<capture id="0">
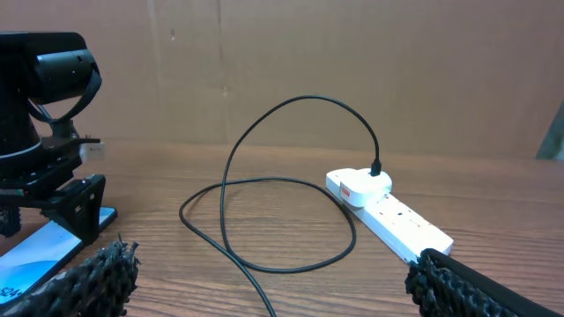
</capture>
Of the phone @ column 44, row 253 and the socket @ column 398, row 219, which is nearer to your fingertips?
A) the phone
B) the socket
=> B
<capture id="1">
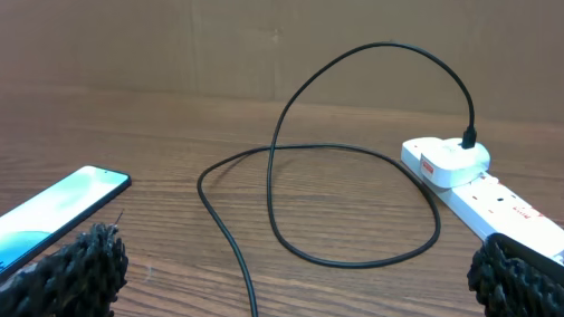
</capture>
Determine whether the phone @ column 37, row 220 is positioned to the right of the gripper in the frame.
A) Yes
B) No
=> B
